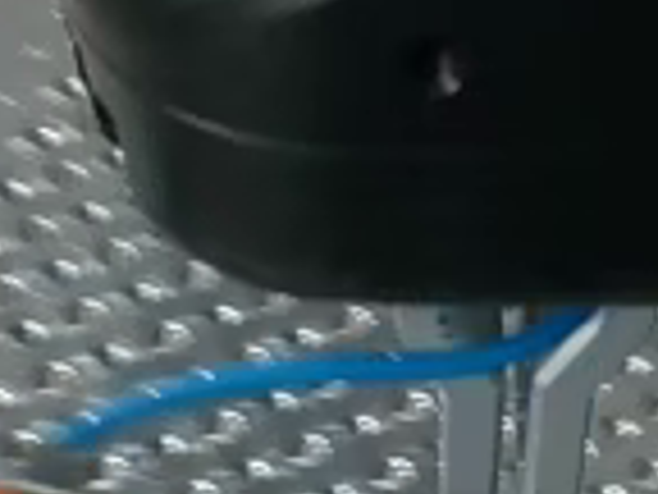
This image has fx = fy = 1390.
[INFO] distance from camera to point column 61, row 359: 322 mm
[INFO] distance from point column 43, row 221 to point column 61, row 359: 43 mm
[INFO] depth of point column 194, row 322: 334 mm
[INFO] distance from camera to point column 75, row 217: 352 mm
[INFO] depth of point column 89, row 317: 334 mm
